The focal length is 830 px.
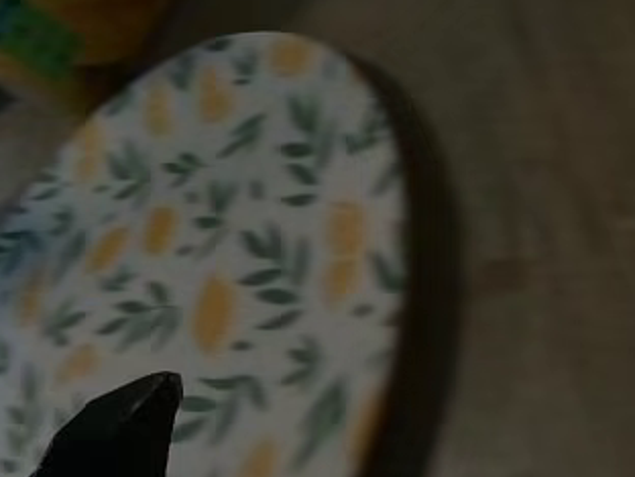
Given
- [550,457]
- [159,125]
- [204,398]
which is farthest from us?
[159,125]

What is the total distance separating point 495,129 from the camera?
0.16 meters

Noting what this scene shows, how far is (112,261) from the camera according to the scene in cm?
23.5

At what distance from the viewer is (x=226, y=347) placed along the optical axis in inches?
7.17

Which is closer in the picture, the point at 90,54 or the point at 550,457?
the point at 550,457

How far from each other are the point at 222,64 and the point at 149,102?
0.03 metres

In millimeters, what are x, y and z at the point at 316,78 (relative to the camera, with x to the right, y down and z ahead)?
(0, -38, 198)

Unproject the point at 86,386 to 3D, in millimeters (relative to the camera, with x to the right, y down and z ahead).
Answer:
(-60, 39, 216)

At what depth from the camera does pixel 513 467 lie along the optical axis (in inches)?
4.95

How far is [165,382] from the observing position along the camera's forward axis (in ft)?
0.35

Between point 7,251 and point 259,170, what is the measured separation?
122mm

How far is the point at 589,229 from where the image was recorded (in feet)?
0.45

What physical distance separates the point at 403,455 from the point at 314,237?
0.05 meters

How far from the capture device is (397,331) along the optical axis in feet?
0.48

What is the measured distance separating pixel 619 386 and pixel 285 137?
10.7cm

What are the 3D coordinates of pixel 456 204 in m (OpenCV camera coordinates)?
(0.027, -0.007, 0.160)

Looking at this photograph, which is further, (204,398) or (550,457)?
(204,398)

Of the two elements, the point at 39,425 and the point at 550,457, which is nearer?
the point at 550,457

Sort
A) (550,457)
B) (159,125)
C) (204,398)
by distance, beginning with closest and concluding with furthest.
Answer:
(550,457) → (204,398) → (159,125)

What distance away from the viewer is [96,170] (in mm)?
264

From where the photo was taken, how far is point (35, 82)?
273 millimetres

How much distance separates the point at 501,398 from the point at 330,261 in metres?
0.05

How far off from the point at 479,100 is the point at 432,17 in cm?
3.3
